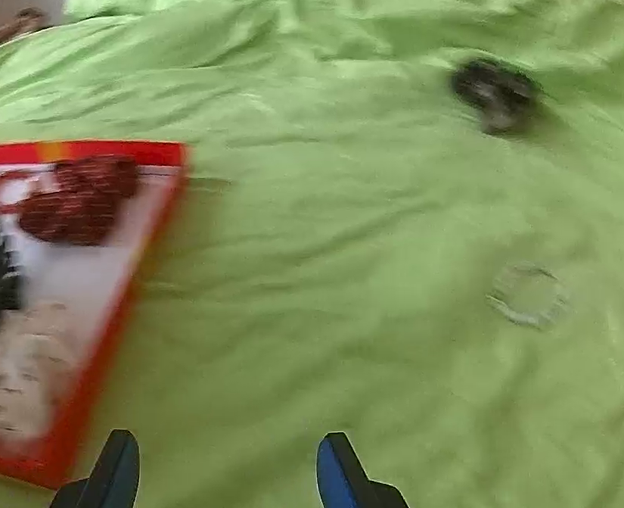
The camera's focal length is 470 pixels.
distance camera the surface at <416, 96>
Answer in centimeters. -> 47.3 centimeters
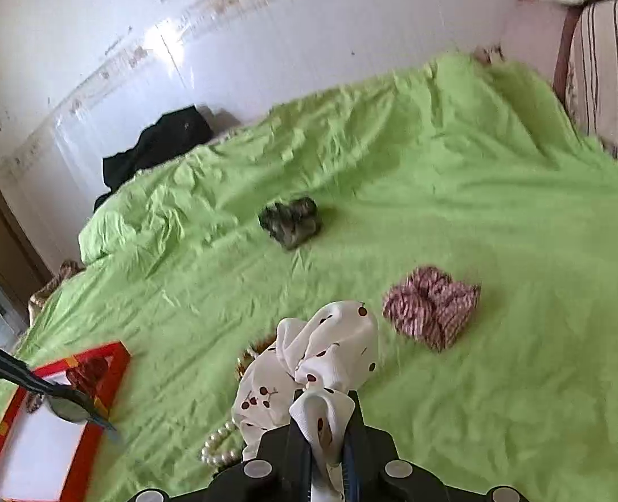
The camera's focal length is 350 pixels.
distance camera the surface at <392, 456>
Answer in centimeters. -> 7.5 centimeters
